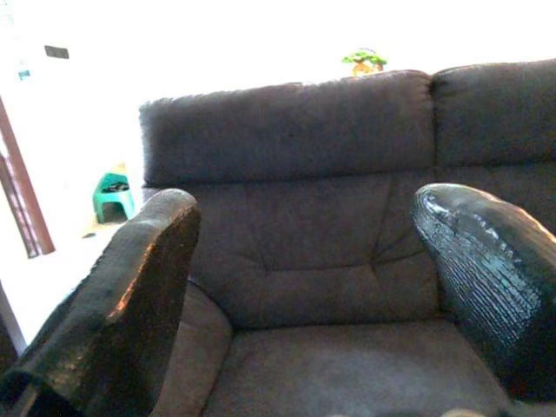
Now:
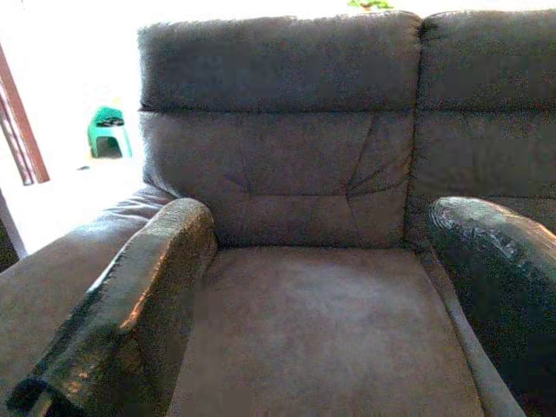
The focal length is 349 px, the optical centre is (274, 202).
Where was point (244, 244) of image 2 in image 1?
[262, 326]
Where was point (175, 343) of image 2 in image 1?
on the gripper
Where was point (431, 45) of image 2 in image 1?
[444, 102]
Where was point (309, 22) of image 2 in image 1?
[315, 87]
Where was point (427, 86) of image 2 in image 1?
[446, 142]
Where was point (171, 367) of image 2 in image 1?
on the gripper
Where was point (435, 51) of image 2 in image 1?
[450, 108]
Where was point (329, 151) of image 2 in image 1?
[348, 218]
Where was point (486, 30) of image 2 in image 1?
[502, 83]
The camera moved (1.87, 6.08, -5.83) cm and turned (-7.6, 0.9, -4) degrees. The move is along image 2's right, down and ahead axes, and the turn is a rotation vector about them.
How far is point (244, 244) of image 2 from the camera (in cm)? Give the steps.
Match in image 1: (262, 326)
Lens distortion: small
Without the rotation = (262, 326) rotated by (7.6, -0.9, 4) degrees = (250, 275)
Parallax in y = 275 - 244 = 31 px
Pixels from centre = 275 - 202 = 73 px
Depth = (focal length * move down - pixels from centre * move ahead) / parallax = (349 * 6.08 - 73 * (-5.83)) / 31 = (2121.92 - (-425.59)) / 31 = 2547.51 / 31 = 82.2 cm
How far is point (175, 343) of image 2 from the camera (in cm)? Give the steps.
Match in image 1: it moves with the camera, so can't triangulate
Depth ~ 7.0 cm
